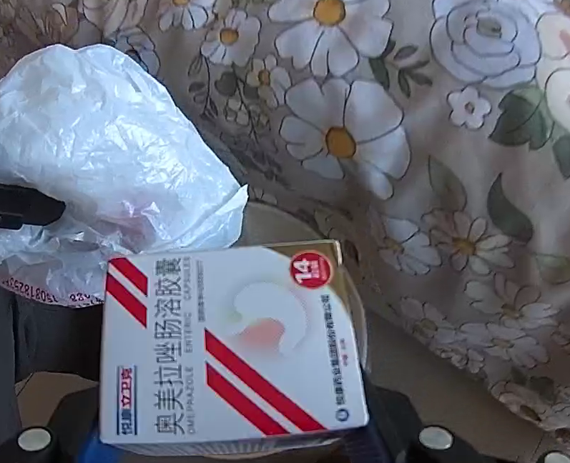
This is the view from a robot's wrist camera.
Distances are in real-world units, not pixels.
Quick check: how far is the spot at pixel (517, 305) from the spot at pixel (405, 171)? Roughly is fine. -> 11 cm
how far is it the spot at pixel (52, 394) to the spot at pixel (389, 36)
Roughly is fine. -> 71 cm
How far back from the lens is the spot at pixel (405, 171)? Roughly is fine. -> 23 cm
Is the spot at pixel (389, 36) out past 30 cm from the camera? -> No
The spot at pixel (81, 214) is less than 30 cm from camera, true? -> Yes
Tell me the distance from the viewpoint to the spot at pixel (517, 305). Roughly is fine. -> 24 cm
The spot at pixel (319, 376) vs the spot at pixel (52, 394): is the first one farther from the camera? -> No
